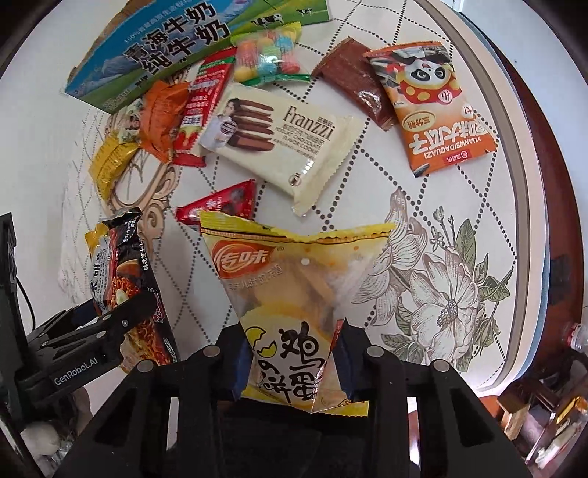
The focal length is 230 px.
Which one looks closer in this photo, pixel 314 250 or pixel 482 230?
pixel 314 250

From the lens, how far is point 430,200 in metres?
0.14

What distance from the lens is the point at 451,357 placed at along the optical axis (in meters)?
0.14

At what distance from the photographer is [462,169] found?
0.13 m

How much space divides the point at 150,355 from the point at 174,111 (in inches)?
9.35

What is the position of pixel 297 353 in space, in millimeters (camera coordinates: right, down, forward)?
(1, 43, 86)

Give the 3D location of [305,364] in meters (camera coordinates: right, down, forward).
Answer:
(0.005, 0.048, 0.087)

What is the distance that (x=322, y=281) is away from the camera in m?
0.09

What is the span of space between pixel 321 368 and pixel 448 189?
0.15 meters

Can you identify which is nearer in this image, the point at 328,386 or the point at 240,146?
the point at 328,386

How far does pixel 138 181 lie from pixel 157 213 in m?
0.07

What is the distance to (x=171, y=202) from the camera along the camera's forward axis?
0.20 meters

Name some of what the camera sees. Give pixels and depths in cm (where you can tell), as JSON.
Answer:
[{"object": "brown bar", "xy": [360, 88], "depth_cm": 13.8}, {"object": "candy bag", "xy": [268, 55], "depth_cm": 14.6}, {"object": "Franzzi cookie pack", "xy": [279, 143], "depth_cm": 13.8}, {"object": "milk carton", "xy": [165, 44]}, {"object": "orange panda bag", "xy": [430, 110], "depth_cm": 12.0}, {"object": "patterned tablecloth", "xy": [423, 206], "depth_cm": 14.1}]

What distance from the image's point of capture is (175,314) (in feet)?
0.67

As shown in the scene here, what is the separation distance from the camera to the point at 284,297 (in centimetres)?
8.6

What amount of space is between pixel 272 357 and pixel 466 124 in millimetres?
199

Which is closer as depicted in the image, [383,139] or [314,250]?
[314,250]

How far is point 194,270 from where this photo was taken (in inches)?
7.73
